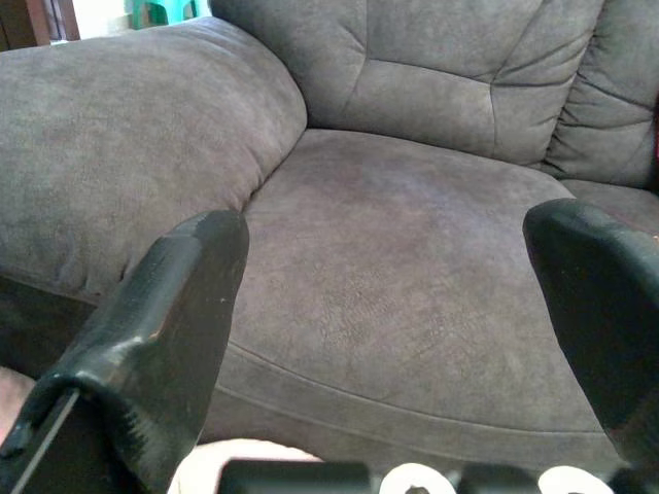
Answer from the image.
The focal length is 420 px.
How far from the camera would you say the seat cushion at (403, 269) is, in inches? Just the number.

16.4

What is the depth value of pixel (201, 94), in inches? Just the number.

17.7

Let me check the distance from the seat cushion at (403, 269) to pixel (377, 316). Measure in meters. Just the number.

0.061

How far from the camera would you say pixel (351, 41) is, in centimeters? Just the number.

70.2

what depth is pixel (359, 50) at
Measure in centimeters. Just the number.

70.6

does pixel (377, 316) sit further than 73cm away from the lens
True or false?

false

